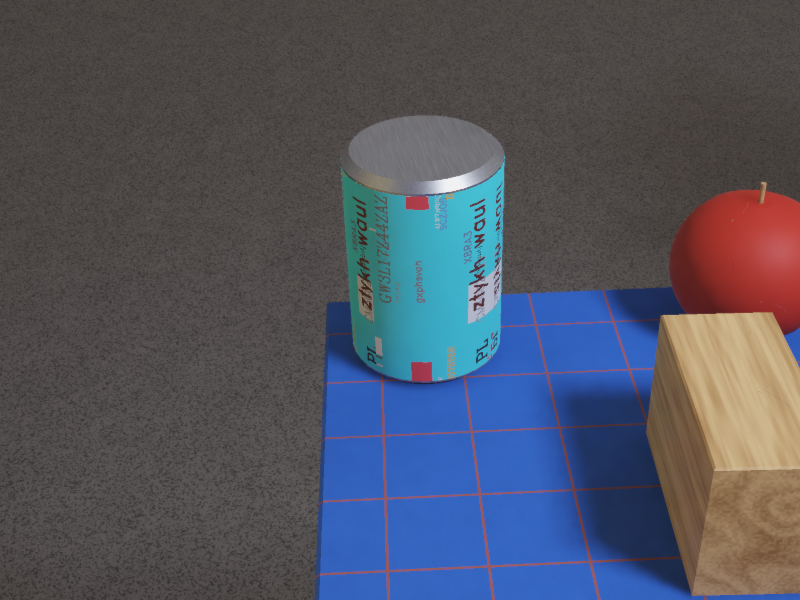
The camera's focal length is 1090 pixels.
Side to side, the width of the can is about 7 centimetres.
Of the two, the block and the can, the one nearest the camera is the block.
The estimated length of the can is 13 centimetres.
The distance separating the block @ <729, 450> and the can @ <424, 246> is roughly 16 centimetres.
